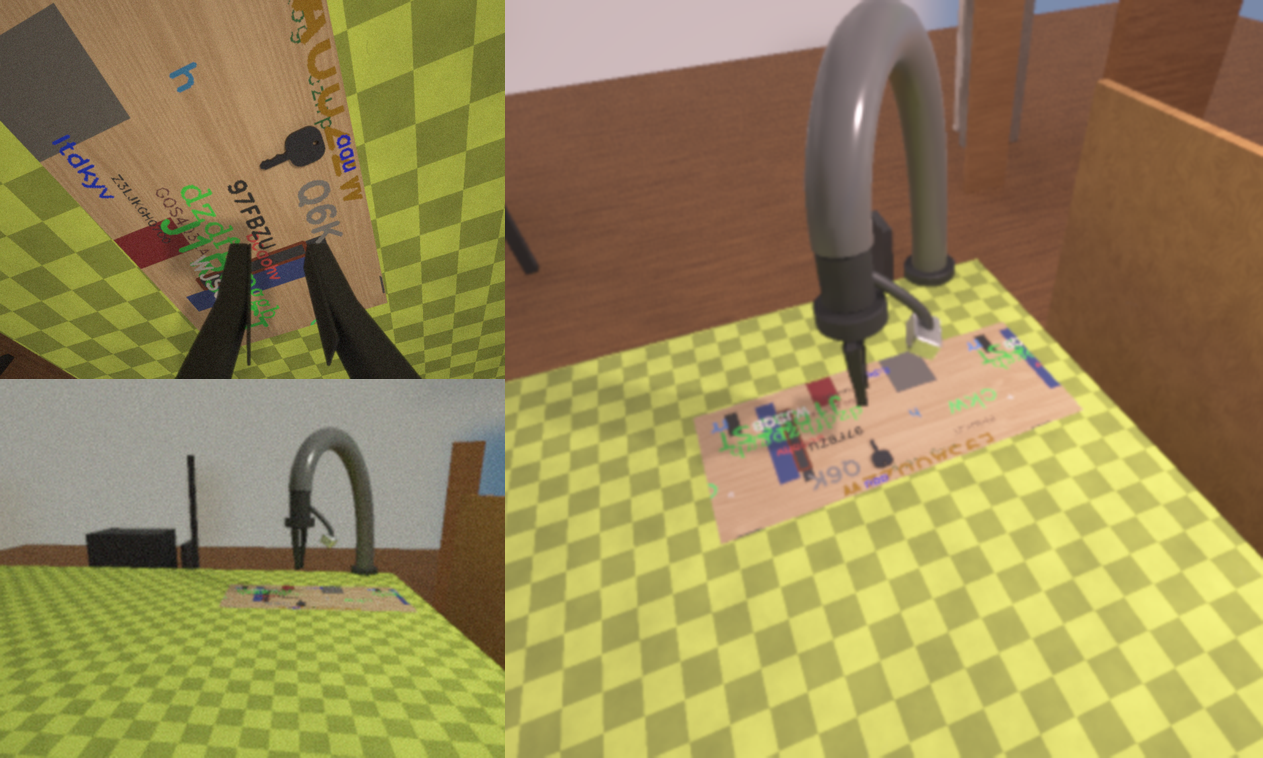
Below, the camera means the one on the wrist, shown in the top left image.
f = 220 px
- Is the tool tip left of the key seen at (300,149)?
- Yep.
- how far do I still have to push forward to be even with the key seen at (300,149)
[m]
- Approx. 0.082m.
